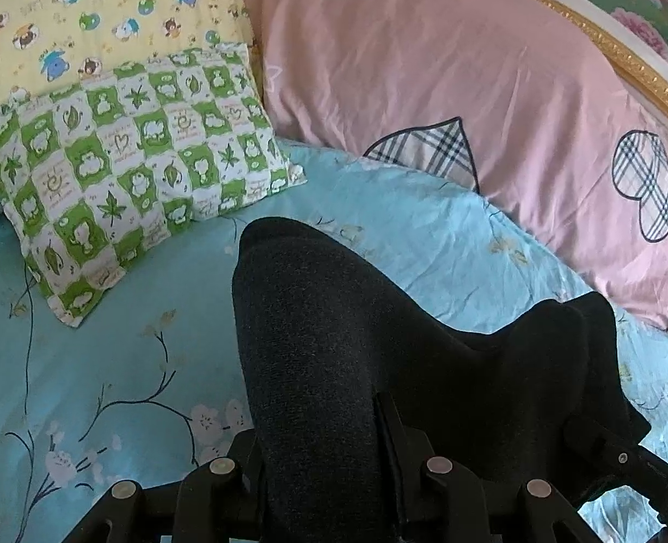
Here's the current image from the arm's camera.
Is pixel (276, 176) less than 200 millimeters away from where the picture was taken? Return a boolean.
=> False
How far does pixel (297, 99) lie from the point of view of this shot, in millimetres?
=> 452 millimeters
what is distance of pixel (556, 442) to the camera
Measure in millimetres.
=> 118 millimeters
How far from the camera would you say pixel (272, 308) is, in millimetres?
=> 108 millimeters
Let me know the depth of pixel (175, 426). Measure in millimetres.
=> 180 millimeters
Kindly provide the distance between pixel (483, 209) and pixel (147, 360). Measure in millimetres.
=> 446 millimeters
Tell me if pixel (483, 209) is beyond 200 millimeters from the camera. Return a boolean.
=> True
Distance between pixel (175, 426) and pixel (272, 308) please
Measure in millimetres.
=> 137 millimeters
